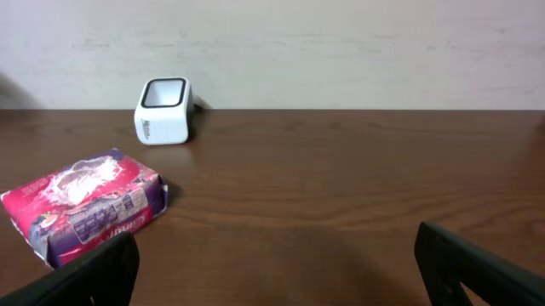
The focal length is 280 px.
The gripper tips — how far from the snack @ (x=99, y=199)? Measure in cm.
Roughly 25.4 centimetres.
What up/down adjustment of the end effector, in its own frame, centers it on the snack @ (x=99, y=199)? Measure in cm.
Down 8.9 centimetres.
